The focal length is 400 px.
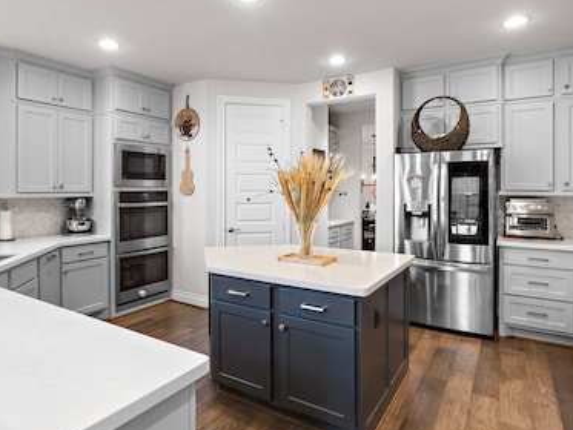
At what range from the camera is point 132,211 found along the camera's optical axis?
423cm

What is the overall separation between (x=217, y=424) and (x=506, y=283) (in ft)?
8.78

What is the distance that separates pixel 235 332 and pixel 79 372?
1.54 metres

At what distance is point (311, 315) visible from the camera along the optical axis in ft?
7.01

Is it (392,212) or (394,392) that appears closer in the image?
(394,392)

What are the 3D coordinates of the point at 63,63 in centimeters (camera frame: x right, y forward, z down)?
(-219, 376, -149)

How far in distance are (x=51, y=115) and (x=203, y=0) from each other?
2.15 metres

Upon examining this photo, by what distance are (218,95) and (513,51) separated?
2.92 m

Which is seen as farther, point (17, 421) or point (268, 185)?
point (268, 185)

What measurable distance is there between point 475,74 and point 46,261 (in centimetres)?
423

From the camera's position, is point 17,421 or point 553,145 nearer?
point 17,421

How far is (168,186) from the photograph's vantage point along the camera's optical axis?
4.65m

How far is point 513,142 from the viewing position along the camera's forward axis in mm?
3681

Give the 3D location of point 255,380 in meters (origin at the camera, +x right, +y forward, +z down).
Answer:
(-0.18, 2.38, 0.95)

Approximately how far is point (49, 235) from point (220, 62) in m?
2.46

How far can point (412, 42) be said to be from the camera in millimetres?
3277

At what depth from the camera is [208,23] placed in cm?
288

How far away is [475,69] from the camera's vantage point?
376cm

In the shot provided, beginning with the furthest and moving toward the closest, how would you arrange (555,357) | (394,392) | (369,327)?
(555,357)
(394,392)
(369,327)

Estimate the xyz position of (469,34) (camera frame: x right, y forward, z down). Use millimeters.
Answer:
(1448, 3111, -1444)

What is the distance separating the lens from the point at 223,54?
3.57 metres

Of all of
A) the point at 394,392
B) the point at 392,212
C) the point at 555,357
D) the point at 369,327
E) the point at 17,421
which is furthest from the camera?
the point at 392,212

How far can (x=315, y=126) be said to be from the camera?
189 inches
